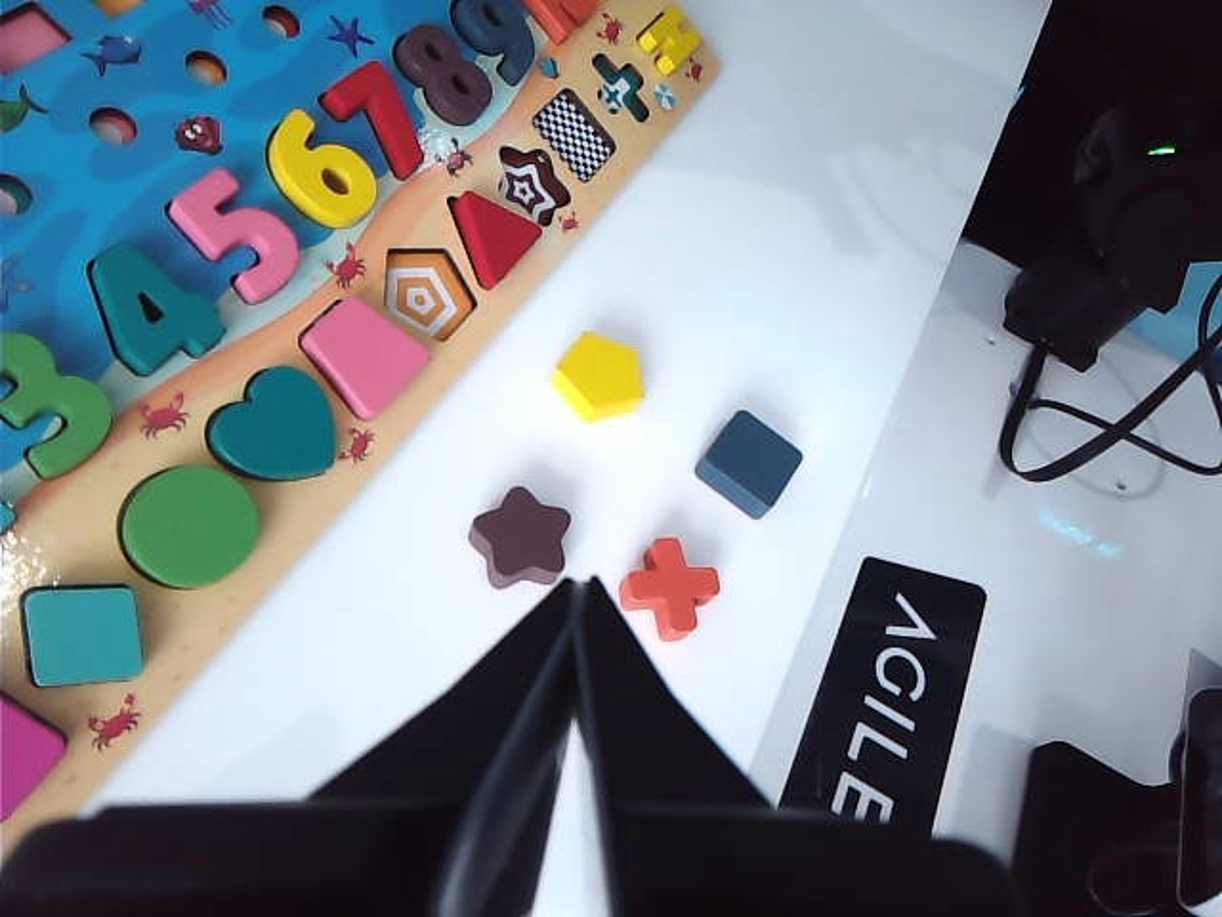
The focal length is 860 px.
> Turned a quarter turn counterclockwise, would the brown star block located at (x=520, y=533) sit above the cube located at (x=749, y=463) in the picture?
no
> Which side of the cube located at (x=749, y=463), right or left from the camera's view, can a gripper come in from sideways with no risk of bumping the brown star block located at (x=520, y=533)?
right
